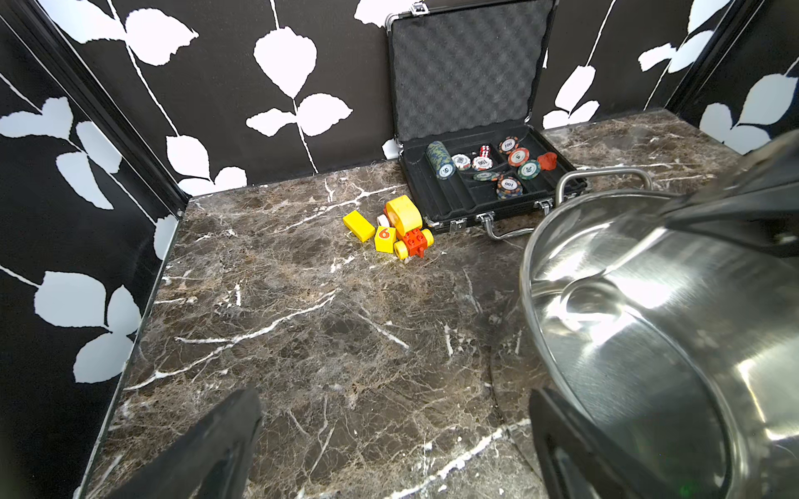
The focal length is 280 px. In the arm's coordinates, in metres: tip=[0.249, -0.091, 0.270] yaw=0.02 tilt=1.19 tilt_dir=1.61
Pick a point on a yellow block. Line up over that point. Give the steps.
Yellow block: at (356, 222)
Where the gripper would land: (404, 470)
Offset right in the image ≈ -0.076 m
Offset up in the image ≈ 0.322 m
Image right, in the arm's axes = (cos(yaw), sin(yaw)) = (cos(0.02), sin(0.02)) = (1.000, 0.020)
Image up, in the arm's axes = (-sin(yaw), cos(yaw)) = (-0.020, 1.000)
Move = offset right × image right + offset up × image up = -0.076 × (1.000, 0.020) + 0.322 × (-0.020, 1.000) = (-0.082, 0.320) m
Goal = tip + move = (0.249, -0.091) + (-0.082, 0.320) = (0.167, 0.229) m
Length of the move = √((-0.082)² + 0.320²) = 0.330 m
Lined up before moving (within 0.02 m)? 0.330 ≥ 0.02, so no
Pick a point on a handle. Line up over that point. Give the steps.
Handle: at (589, 172)
Where the gripper would land: (404, 470)
Offset right in the image ≈ 0.203 m
Offset up in the image ≈ 0.221 m
Image right, in the arm's axes = (cos(yaw), sin(yaw)) = (cos(0.02), sin(0.02)) = (1.000, 0.020)
Image up, in the arm's axes = (-sin(yaw), cos(yaw)) = (-0.020, 1.000)
Move = offset right × image right + offset up × image up = 0.203 × (1.000, 0.020) + 0.221 × (-0.020, 1.000) = (0.199, 0.225) m
Goal = tip + move = (0.249, -0.091) + (0.199, 0.225) = (0.448, 0.134) m
Length of the move = √(0.199² + 0.225²) = 0.300 m
Lined up before moving (within 0.02 m)? 0.300 ≥ 0.02, so no
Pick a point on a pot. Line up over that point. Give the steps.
Pot: at (658, 279)
Where the gripper would land: (404, 470)
Offset right in the image ≈ 0.297 m
Offset up in the image ≈ 0.156 m
Image right, in the arm's axes = (cos(yaw), sin(yaw)) = (cos(0.02), sin(0.02)) = (1.000, 0.020)
Image up, in the arm's axes = (-sin(yaw), cos(yaw)) = (-0.020, 1.000)
Move = offset right × image right + offset up × image up = 0.297 × (1.000, 0.020) + 0.156 × (-0.020, 1.000) = (0.294, 0.162) m
Goal = tip + move = (0.249, -0.091) + (0.294, 0.162) = (0.543, 0.071) m
Length of the move = √(0.294² + 0.162²) = 0.336 m
Lined up before moving (within 0.02 m)? 0.336 ≥ 0.02, so no
